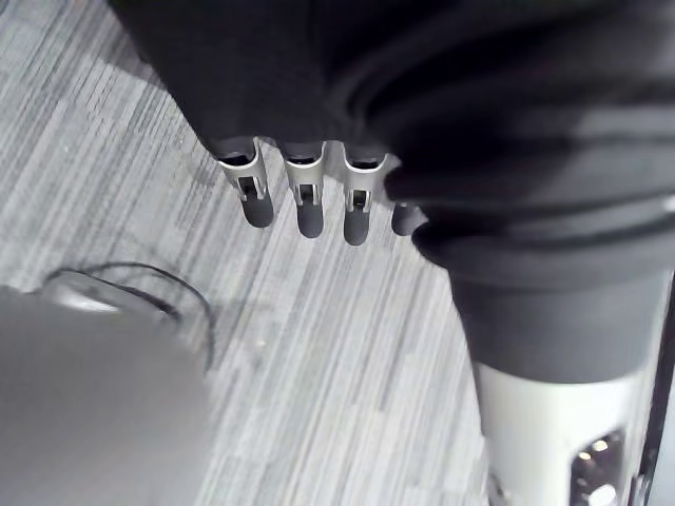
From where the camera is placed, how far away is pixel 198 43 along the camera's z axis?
0.062m

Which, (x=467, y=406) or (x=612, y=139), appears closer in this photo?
(x=612, y=139)

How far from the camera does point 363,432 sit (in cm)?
64.3

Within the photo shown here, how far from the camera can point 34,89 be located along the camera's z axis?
17.98 inches

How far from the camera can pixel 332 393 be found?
622 millimetres

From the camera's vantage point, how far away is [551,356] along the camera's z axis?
74 millimetres

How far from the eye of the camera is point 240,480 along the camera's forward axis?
54.3 cm

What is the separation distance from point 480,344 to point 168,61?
10.0 cm

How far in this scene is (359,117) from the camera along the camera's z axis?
0.070 metres

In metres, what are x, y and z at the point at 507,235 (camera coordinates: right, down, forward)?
(0.032, -0.006, 0.063)

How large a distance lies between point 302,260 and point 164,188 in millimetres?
263

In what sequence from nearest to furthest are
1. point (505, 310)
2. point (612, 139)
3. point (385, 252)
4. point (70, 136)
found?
point (612, 139) → point (505, 310) → point (70, 136) → point (385, 252)

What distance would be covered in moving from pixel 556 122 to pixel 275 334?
23.07 inches

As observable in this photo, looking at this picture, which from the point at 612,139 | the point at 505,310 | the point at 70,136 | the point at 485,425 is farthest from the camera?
the point at 70,136

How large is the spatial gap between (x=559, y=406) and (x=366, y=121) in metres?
0.082

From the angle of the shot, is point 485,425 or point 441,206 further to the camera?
point 485,425

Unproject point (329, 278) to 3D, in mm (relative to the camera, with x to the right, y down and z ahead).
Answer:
(-36, 28, 638)

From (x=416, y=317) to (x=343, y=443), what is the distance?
0.296 metres

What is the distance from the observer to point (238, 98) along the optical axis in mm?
79

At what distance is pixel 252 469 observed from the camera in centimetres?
55.2

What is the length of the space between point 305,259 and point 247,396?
267 millimetres

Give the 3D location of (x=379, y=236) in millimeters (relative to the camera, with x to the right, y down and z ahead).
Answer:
(69, -61, 690)

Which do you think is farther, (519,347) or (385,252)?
(385,252)
